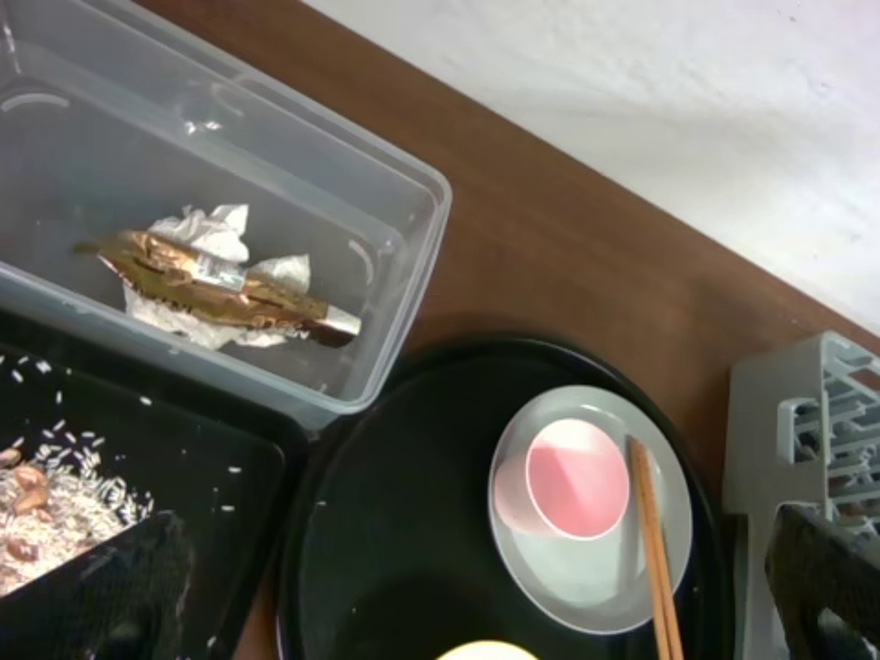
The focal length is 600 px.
Compared with the fingertips, the white tissue at [209, 231] sits off to the side by 18 cm to the left.
Along the gripper's pointing direction, the gold-brown wrapper lies ahead of the fingertips by 27 cm.
The sideways and vertical offset from the gripper's axis to the wooden chopstick is 13 cm to the right and 30 cm down.
From the fingertips, the distance to the shallow black tray at [400, 589] comes to 35 cm.
To grasp the gold-brown wrapper, the jaws have to slide left.
The along-axis distance from the fingertips to the wooden chopstick works out to 27 cm.
In the gripper's forward direction, the gap from the tips to the white tissue at [209, 231] measures 30 cm.
